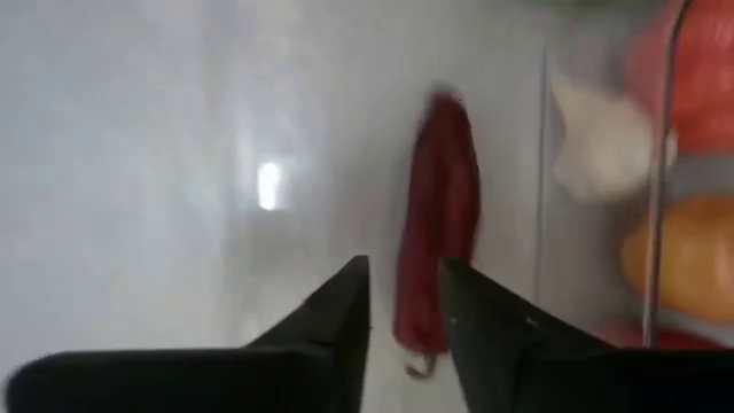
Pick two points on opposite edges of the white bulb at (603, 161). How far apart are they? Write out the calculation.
Physical size ≈ 6.3 cm
Edge pixels: (600, 88), (605, 201)
Size in pixels = √((605 − 600)² + (201 − 88)²) = 113 px
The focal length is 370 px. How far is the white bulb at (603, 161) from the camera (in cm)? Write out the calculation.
Depth = focal length × physical size / size in pixels = 370 × 6.3 / 113 = 20.6 cm
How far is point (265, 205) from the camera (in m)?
0.192
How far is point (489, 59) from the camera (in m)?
0.199
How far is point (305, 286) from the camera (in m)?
0.196
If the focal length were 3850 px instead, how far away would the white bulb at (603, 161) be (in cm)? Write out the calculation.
Depth = focal length × physical size / size in pixels = 3850 × 6.3 / 113 = 214.6 cm
